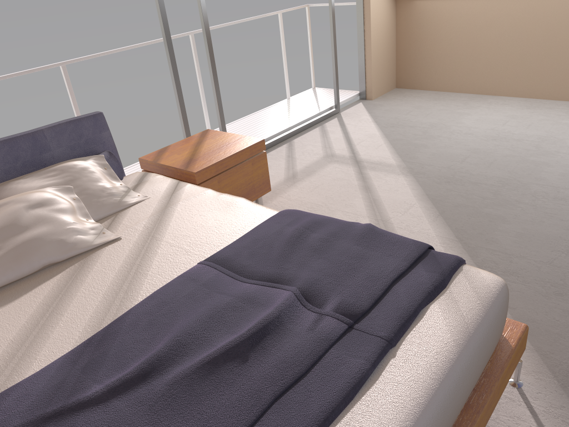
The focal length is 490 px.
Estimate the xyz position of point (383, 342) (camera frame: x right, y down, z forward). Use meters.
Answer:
(0.29, 0.38, 1.46)

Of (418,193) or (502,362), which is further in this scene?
(418,193)

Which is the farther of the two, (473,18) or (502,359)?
(473,18)

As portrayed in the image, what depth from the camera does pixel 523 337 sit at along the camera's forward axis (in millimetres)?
1825

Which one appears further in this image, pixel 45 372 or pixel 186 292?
pixel 186 292

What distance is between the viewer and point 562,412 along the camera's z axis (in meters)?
1.86

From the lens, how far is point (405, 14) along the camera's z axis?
5.78 metres

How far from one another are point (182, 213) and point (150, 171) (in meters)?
0.90

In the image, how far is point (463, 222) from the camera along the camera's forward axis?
317cm

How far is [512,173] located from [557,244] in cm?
103

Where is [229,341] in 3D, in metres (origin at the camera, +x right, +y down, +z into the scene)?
(-0.16, 0.38, 1.47)

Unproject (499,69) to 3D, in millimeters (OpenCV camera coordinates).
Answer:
(2344, -1574, 5378)

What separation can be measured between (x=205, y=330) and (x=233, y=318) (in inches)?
4.0

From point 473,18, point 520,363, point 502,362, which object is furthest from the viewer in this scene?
point 473,18

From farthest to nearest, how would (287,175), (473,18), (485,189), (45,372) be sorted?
(473,18)
(287,175)
(485,189)
(45,372)

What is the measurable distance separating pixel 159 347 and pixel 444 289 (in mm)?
962

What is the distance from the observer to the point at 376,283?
1712 mm

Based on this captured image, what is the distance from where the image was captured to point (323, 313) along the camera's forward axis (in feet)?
5.20

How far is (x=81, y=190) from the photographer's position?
2479 mm

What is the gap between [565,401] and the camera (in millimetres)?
1907

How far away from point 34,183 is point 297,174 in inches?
86.2

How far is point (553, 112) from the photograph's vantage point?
15.9 ft

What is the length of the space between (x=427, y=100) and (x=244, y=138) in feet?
10.1
